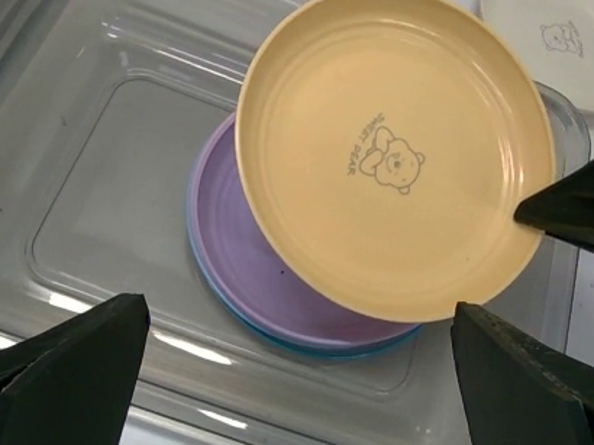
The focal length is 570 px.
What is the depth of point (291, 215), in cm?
31.8
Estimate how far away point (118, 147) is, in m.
0.432
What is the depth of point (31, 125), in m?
0.423
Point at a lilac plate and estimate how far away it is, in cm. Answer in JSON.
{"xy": [249, 276], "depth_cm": 38.4}
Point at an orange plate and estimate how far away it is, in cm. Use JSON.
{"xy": [394, 138], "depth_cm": 34.1}
